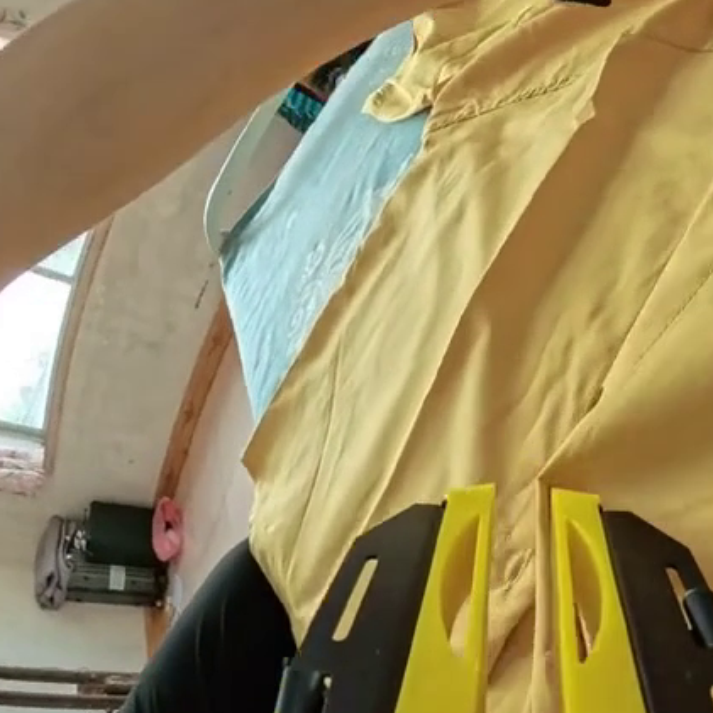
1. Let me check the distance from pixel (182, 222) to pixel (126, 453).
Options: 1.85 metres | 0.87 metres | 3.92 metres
1.85 metres
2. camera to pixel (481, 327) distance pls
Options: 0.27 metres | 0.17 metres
0.27 metres
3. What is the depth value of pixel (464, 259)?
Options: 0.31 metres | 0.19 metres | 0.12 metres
0.31 metres
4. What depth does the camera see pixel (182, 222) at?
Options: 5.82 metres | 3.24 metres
3.24 metres
